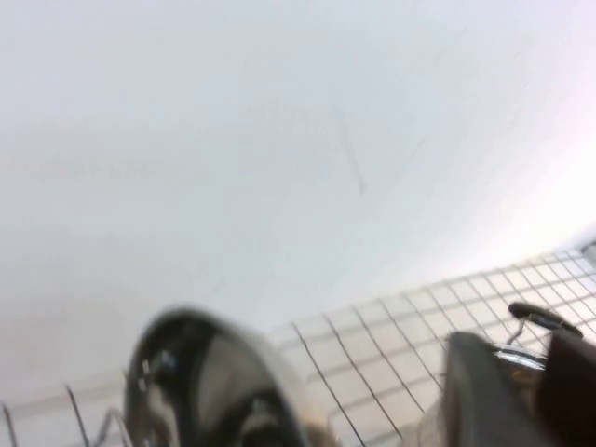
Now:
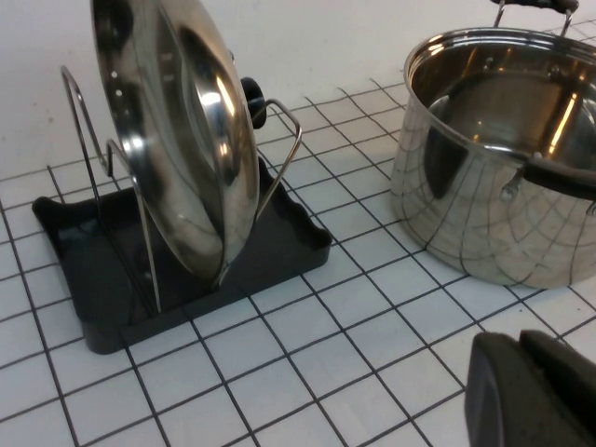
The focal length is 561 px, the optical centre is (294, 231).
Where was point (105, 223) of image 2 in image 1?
out of view
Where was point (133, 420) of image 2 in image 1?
out of view
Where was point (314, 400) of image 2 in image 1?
out of view
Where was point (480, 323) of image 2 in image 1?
out of view
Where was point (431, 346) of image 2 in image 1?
out of view
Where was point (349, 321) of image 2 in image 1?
out of view
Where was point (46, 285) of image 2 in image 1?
out of view
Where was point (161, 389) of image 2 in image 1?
out of view
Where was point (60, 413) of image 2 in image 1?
out of view
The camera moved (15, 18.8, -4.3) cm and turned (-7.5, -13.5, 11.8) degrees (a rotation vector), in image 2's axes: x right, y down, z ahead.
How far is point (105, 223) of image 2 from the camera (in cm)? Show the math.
Match in image 1: out of view, so can't triangulate
Estimated depth: about 51.5 cm
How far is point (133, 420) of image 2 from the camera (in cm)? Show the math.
Match in image 1: out of view, so can't triangulate
Estimated depth: about 37.2 cm
